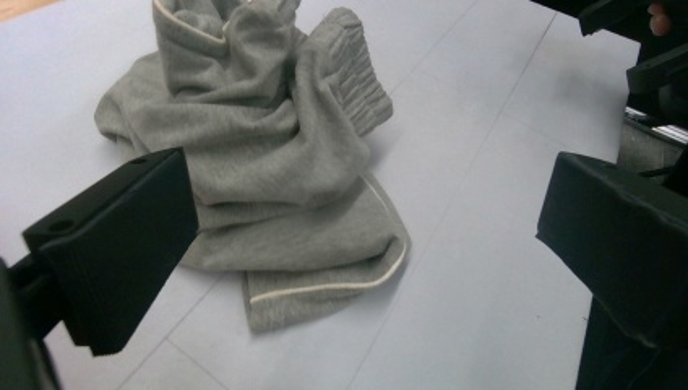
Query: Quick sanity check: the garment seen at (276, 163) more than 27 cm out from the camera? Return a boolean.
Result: false
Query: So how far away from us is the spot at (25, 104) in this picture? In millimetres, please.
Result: 254
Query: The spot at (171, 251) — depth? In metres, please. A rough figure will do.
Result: 0.08
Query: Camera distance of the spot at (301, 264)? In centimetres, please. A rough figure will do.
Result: 19
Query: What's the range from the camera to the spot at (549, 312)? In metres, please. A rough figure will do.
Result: 0.22
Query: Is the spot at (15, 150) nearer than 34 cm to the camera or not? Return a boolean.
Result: true
